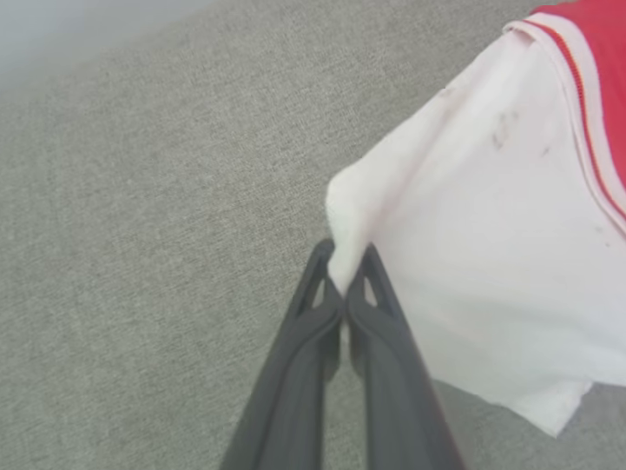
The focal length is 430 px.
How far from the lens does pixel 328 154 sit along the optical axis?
0.197m

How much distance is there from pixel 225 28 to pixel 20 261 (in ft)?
0.528

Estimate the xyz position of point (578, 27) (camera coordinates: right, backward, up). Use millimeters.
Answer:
(121, -177, 95)

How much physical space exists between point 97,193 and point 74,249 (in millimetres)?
29

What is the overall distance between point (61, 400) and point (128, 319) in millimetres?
42

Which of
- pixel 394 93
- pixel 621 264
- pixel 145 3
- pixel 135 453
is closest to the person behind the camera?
pixel 621 264

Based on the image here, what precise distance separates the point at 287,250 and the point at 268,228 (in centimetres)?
1.4

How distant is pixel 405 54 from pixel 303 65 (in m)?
0.053

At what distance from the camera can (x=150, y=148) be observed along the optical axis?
0.732 feet

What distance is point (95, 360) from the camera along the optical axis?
0.628ft

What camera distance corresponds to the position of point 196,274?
7.61 inches

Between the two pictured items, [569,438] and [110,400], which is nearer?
[569,438]

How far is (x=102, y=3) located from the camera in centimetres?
39.1

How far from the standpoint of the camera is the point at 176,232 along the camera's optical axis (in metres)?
0.202

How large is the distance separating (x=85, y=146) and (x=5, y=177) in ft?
0.155

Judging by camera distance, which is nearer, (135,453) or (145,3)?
(135,453)

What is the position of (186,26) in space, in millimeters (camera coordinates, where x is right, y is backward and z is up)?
(-74, -253, 123)

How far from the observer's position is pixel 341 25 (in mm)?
226

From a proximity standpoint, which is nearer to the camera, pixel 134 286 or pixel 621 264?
pixel 621 264

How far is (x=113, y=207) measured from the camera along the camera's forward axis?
0.215 metres

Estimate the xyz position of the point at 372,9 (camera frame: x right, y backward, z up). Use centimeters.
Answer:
(3.2, -22.5, 12.3)

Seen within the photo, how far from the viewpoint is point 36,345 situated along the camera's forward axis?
200 mm

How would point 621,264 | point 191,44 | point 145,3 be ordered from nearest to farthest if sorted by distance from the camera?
1. point 621,264
2. point 191,44
3. point 145,3
